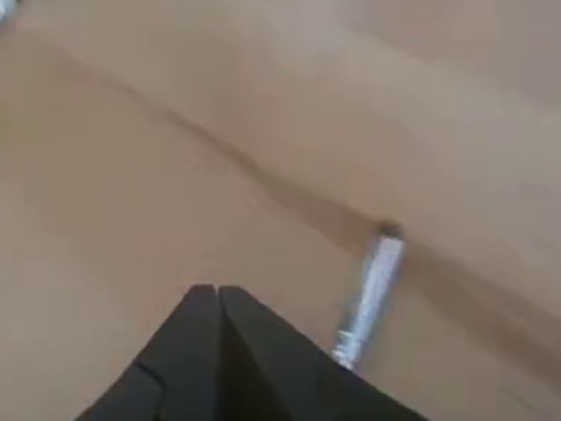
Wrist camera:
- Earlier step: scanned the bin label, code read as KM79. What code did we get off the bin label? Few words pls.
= Bin code KM79
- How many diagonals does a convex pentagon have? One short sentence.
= A convex pentagon has five diagonals.
- Are the camera and point [293, 135] more than 4 inches apart? True or false?
= true
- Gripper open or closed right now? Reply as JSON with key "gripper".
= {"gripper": "closed"}
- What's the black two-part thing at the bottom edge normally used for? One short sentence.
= It's used to grasp and hold objects.
- Point [293, 135] is how far from the spot at [369, 304]? Report lengths in inches. Leave out the unit.
= 1.6
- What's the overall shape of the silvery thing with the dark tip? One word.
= Elongated
